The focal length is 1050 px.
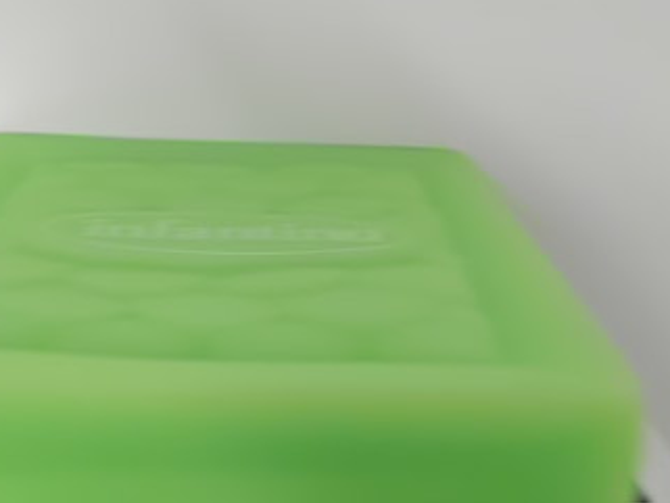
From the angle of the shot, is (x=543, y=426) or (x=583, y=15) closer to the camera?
(x=543, y=426)

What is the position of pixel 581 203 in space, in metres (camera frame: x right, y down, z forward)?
(0.026, -0.005, 0.118)

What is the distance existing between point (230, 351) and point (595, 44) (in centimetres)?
5.7

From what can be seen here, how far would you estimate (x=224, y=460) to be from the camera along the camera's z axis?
7.2 centimetres

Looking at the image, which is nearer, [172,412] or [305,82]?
[172,412]

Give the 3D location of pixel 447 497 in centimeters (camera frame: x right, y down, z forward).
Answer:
(0.7, 1.7, 7.5)

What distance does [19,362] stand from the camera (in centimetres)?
7.2

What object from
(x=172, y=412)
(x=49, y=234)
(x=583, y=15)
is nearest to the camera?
(x=172, y=412)

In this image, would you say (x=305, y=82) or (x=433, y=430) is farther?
(x=305, y=82)

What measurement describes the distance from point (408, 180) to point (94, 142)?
3.3 cm

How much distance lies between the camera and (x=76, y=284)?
8.3 cm

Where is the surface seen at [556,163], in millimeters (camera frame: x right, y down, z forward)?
(24, -10, 116)

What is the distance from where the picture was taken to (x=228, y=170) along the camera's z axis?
0.11m

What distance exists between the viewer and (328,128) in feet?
0.37

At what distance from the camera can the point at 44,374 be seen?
71mm

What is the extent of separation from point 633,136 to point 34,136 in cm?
6.3

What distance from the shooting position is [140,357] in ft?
0.24

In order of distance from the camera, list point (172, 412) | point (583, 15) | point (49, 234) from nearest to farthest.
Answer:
point (172, 412), point (49, 234), point (583, 15)

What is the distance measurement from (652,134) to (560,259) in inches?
0.65

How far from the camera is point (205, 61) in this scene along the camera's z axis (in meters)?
0.11

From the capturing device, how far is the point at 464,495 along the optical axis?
0.246ft

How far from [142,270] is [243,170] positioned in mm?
24
